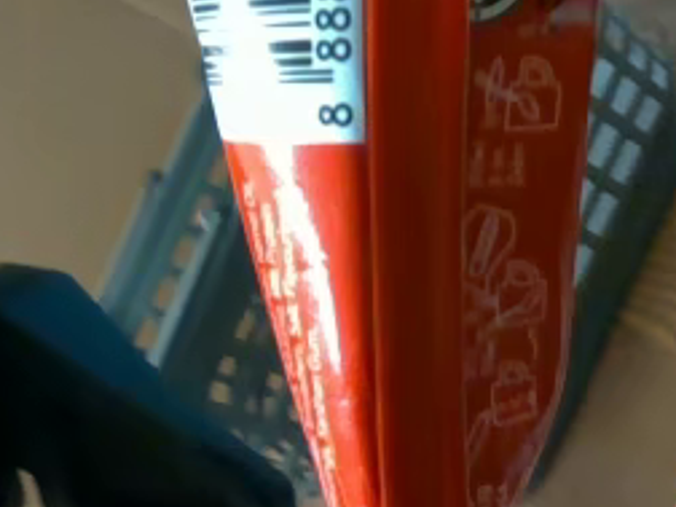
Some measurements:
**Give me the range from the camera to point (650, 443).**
19.6 in

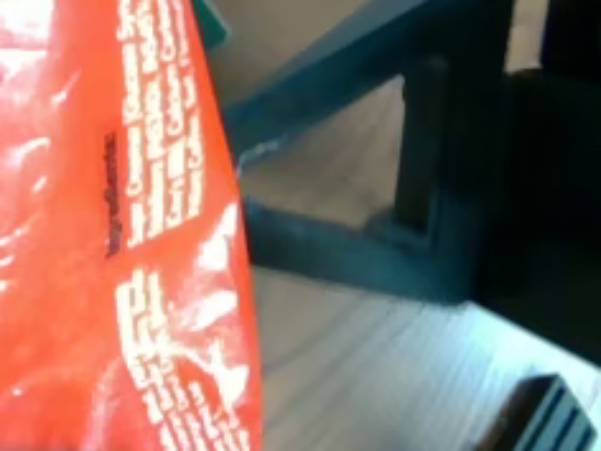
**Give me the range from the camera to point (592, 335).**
6.3 in

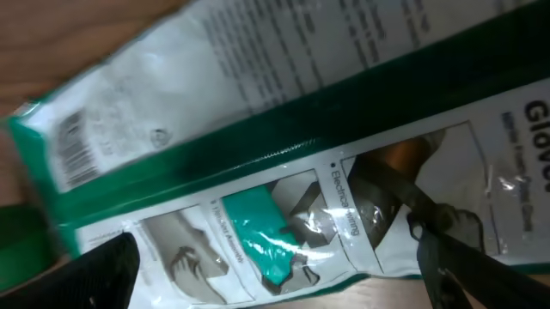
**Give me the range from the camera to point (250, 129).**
4.0 in

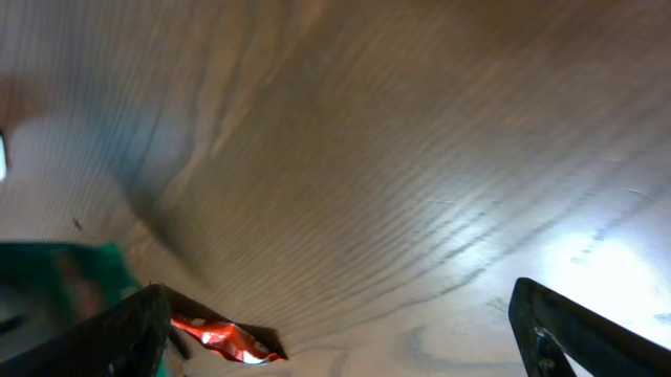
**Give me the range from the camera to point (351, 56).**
6.8 in

